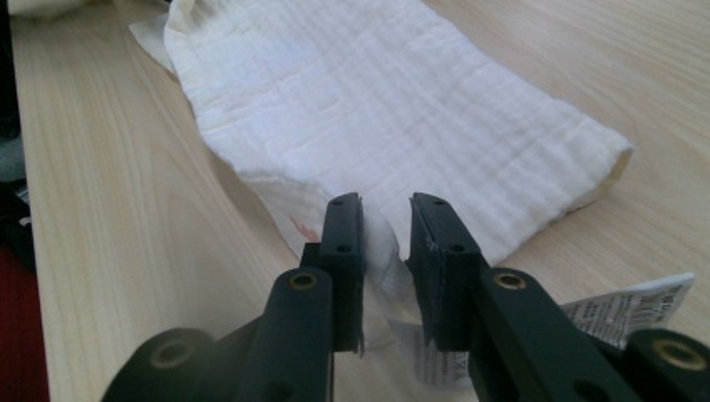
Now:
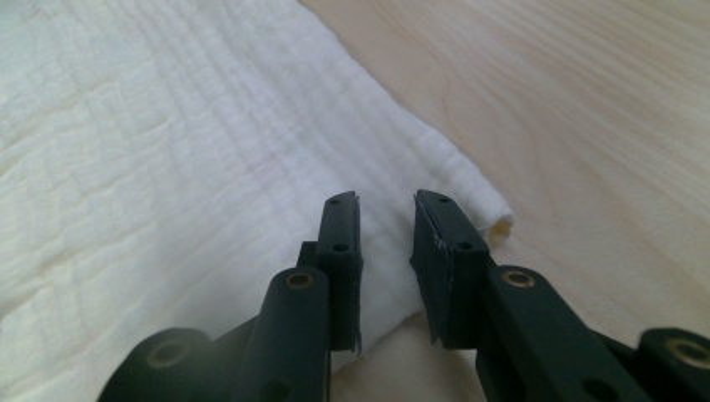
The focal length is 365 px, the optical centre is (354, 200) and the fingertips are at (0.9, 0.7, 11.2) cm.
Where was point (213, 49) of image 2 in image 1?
[370, 47]
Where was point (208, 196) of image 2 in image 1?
[377, 152]
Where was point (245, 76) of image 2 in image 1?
[396, 63]
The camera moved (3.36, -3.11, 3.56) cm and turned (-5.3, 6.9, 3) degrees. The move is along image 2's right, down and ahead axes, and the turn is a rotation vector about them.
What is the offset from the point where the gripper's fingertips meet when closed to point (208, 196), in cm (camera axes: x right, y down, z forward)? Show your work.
Same point in image 1: (377, 152)
Lens distortion: small
Corrected for the turn = (377, 152) rotated by (5.3, -6.9, -3) degrees = (330, 117)
Disparity in x = 330 - 208 = 122 px
Pixels from centre = 330 - 354 = -24 px
Depth = (focal length · move right - pixels from centre · move ahead) / disparity = (365 · 3.36 - (-24) · 3.56) / 122 = (1226.4 - (-85.44)) / 122 = 1311.84 / 122 = 10.8 cm
Right of the camera = (x - centre x) · depth / focal length = (208 - 354) · 10.8 / 365 = -4.3 cm
Down from the camera = (y - centre y) · depth / focal length = (196 - 200) · 10.8 / 365 = -0.1 cm
Offset = (right, down, depth) - fingertips = (-4.3, -0.1, 10.8) - (0.9, 0.7, 11.2) = (-5.2, -0.8, -0.4) cm
Between the fingers? no
